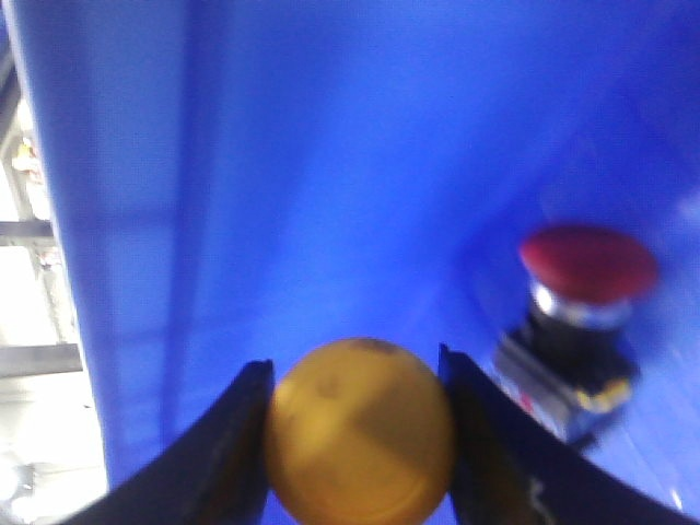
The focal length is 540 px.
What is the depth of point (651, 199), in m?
0.166
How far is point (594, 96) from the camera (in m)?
0.171
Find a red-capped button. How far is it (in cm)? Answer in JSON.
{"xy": [594, 265], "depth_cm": 15.7}
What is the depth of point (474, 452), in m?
0.090
